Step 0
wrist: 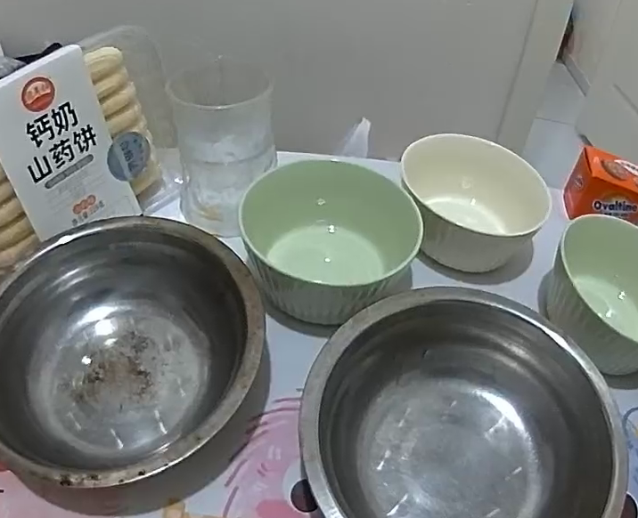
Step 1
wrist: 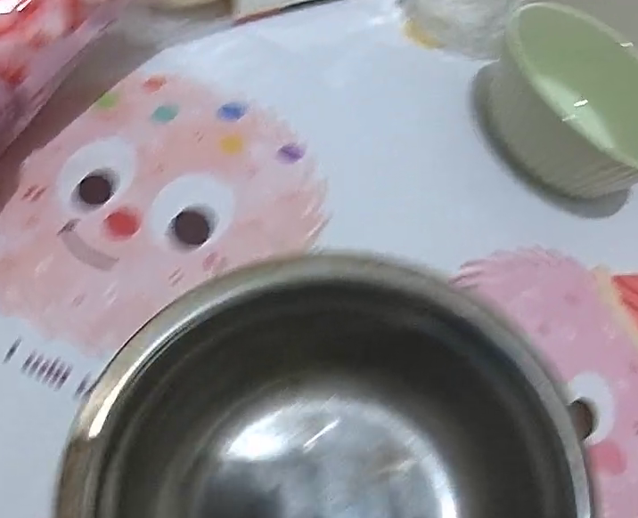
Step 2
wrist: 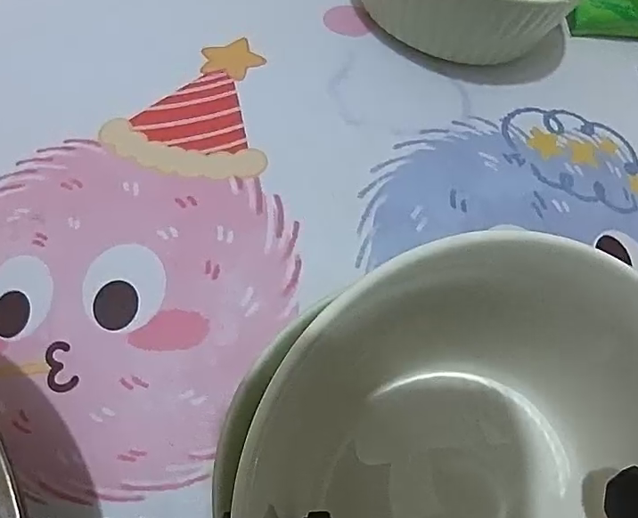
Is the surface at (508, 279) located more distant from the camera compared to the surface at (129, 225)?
Nope
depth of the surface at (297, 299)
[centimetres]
20.3
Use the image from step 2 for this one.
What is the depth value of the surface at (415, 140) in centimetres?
23.4
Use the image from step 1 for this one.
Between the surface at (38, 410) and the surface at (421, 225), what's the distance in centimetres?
19.9
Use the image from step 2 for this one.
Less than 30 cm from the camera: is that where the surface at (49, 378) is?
Yep
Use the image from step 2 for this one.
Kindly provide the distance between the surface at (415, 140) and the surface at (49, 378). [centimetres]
17.9
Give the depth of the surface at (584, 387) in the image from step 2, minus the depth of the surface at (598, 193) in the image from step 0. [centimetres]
-30.1
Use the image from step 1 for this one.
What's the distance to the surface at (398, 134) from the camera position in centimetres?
29.8
